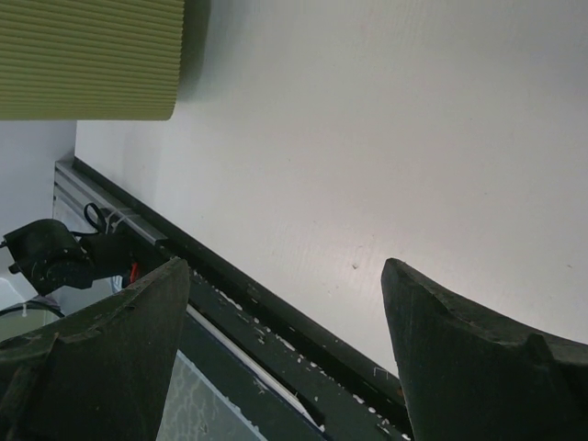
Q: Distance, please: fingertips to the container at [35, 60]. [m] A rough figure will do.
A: 0.30
